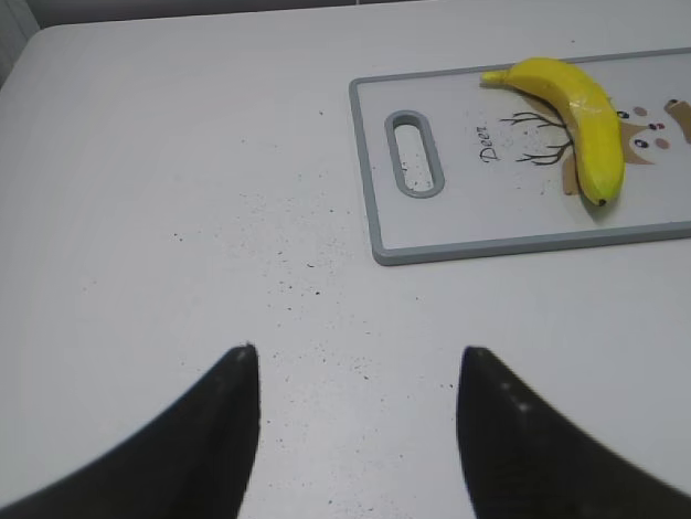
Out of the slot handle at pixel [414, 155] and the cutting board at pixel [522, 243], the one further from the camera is the slot handle.
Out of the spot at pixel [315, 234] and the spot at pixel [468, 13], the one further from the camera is the spot at pixel [468, 13].
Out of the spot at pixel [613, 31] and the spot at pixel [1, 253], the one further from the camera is the spot at pixel [613, 31].
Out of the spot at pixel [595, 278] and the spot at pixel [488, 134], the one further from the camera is the spot at pixel [488, 134].
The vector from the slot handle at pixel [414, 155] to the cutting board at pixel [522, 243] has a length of one hundred twenty-seven millimetres.
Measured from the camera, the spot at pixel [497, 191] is four hundred forty millimetres away.
